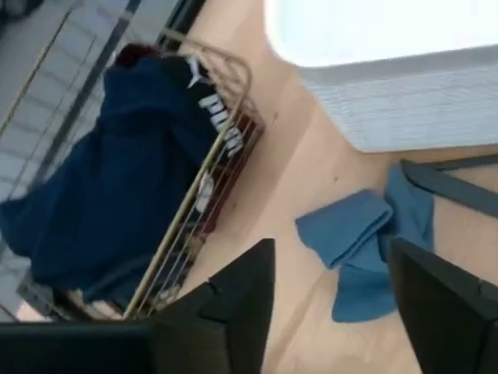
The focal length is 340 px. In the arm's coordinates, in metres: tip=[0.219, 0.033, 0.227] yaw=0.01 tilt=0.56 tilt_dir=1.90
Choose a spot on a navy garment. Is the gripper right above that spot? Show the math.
Navy garment: at (109, 197)
Spot straight below the gripper: (353, 250)
Gap right in the picture ≈ -0.203 m
Gap up in the picture ≈ 0.043 m
Picture right, in the arm's axes = (cos(yaw), sin(yaw)) = (cos(0.01), sin(0.01)) = (1.000, 0.010)
Picture up, in the arm's axes = (-sin(yaw), cos(yaw)) = (-0.010, 1.000)
Move = gap right × picture right + gap up × picture up = -0.203 × (1.000, 0.010) + 0.043 × (-0.010, 1.000) = (-0.203, 0.041) m
Goal = tip + move = (0.219, 0.033) + (-0.203, 0.041) = (0.016, 0.074) m
Length of the move = √((-0.203)² + 0.041²) = 0.207 m
Lined up (within 0.02 m)? 0.207 ≥ 0.02, so no
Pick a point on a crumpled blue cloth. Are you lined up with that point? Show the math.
Crumpled blue cloth: at (363, 244)
Spot straight below the gripper: (353, 250)
Gap right in the picture ≈ 0.008 m
Gap up in the picture ≈ 0.005 m
Picture right, in the arm's axes = (cos(yaw), sin(yaw)) = (cos(0.01), sin(0.01)) = (1.000, 0.010)
Picture up, in the arm's axes = (-sin(yaw), cos(yaw)) = (-0.010, 1.000)
Move = gap right × picture right + gap up × picture up = 0.008 × (1.000, 0.010) + 0.005 × (-0.010, 1.000) = (0.008, 0.005) m
Goal = tip + move = (0.219, 0.033) + (0.008, 0.005) = (0.227, 0.038) m
Length of the move = √(0.008² + 0.005²) = 0.009 m
Lined up (within 0.02 m)? 0.009 < 0.02, so yes
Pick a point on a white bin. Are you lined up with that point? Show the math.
White bin: at (462, 73)
Spot straight below the gripper: (353, 250)
Gap right in the picture ≈ 0.059 m
Gap up in the picture ≈ 0.081 m
Picture right, in the arm's axes = (cos(yaw), sin(yaw)) = (cos(0.01), sin(0.01)) = (1.000, 0.010)
Picture up, in the arm's axes = (-sin(yaw), cos(yaw)) = (-0.010, 1.000)
Move = gap right × picture right + gap up × picture up = 0.059 × (1.000, 0.010) + 0.081 × (-0.010, 1.000) = (0.058, 0.082) m
Goal = tip + move = (0.219, 0.033) + (0.058, 0.082) = (0.277, 0.115) m
Length of the move = √(0.058² + 0.082²) = 0.100 m
Lined up (within 0.02 m)? 0.100 ≥ 0.02, so no
